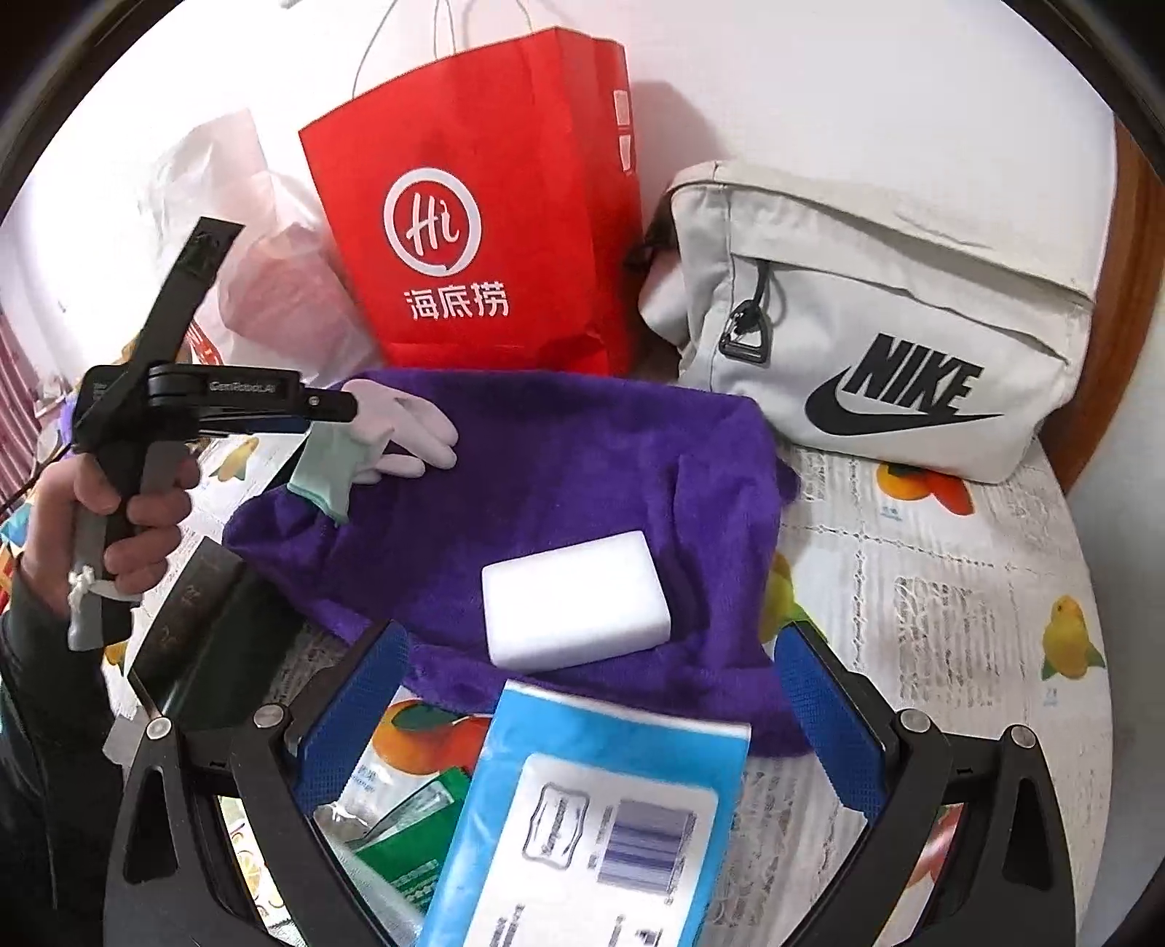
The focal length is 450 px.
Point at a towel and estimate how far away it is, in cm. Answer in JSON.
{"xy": [598, 467], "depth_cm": 29.0}
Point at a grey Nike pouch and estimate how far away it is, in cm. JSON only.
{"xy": [874, 328], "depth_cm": 20.8}
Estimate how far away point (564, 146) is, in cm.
19.8
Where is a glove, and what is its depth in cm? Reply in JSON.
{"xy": [394, 438], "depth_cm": 29.3}
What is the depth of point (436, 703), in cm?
19.7
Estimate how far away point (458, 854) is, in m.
0.108
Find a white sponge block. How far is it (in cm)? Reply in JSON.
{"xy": [576, 609], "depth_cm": 18.9}
